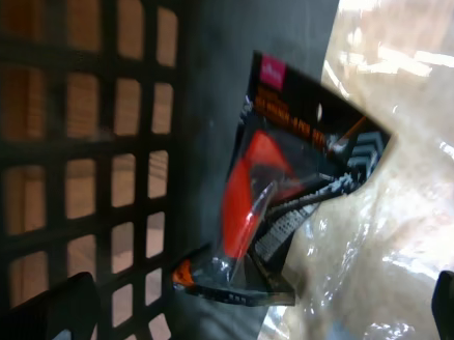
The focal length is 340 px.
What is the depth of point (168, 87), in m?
0.177
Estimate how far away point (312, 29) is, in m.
0.166
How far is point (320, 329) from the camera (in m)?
0.178
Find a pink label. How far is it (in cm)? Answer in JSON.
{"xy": [272, 73], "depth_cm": 16.5}
